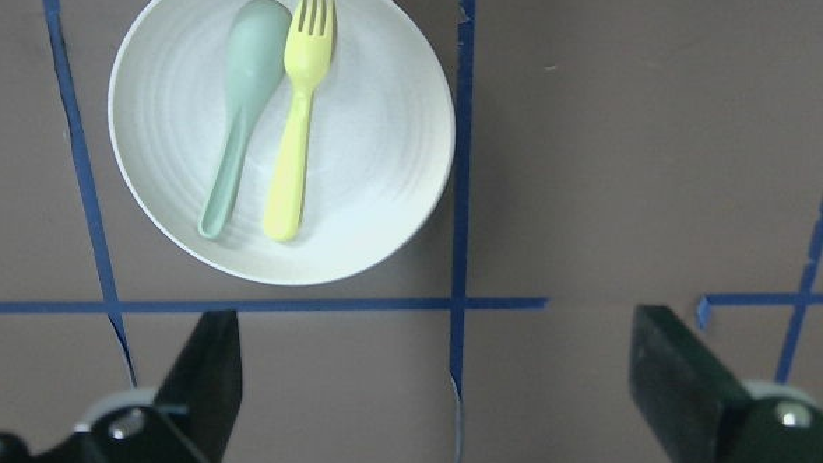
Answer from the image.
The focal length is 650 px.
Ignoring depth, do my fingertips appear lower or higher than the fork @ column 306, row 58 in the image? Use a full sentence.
In the image, the fingertips appear lower than the fork @ column 306, row 58.

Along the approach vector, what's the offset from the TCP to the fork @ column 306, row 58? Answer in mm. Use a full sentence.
Looking down the gripper's axis, the fingertips are behind the fork @ column 306, row 58 by 221 mm.

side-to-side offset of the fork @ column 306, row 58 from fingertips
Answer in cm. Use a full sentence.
The horizontal offset in the image from the tool tip to the fork @ column 306, row 58 is 6.2 cm left.

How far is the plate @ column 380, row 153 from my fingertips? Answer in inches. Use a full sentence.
Distance from the claw tips to the plate @ column 380, row 153 is estimated at 9.8 in.

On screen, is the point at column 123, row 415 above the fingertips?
No.

